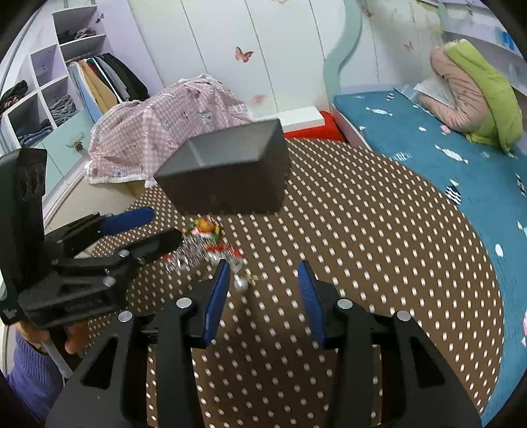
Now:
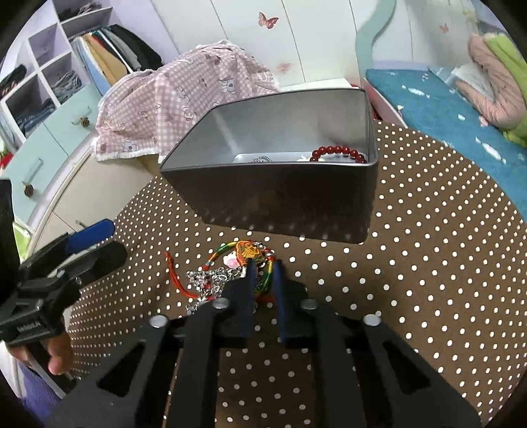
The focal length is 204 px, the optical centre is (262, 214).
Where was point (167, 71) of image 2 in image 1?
[154, 104]
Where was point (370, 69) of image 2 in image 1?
[337, 96]
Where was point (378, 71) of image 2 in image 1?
[345, 96]
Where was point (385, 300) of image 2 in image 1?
[289, 244]
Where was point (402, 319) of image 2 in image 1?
[301, 256]
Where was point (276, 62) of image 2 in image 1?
[251, 94]
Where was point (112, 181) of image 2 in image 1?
[102, 203]
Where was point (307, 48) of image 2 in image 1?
[279, 79]
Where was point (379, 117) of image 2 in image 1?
[346, 139]
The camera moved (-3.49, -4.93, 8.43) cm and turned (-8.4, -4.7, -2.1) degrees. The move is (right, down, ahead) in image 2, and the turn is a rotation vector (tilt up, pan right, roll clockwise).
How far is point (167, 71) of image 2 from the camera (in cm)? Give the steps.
In image 1: (154, 104)
Lens distortion: too large to triangulate
Estimated depth ≈ 53.1 cm
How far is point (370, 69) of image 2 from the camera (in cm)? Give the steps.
In image 1: (337, 96)
Lens distortion: too large to triangulate
Estimated depth ≈ 90.9 cm
